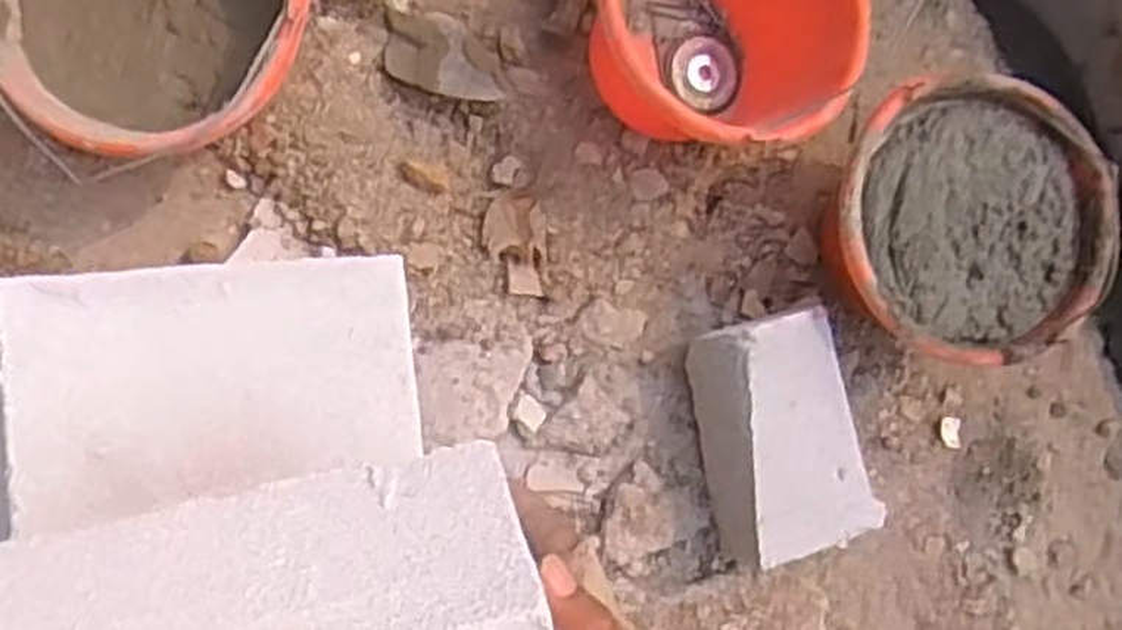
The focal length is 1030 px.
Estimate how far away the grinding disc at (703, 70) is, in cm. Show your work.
Edge pixels: (703, 35), (703, 113)
Actual size ~ 7.5 cm
Apparent size = 113 - 35 = 78 px
Depth = focal length * actual size / apparent size = 1030 * 7.5 / 78 = 99.0 cm
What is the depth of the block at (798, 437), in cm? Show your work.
Edge pixels: (742, 322), (811, 554)
Actual size ~ 21.5 cm
Apparent size = sqrt((811 - 742)**2 + (554 - 322)**2) = 242 px
Depth = focal length * actual size / apparent size = 1030 * 21.5 / 242 = 91.5 cm
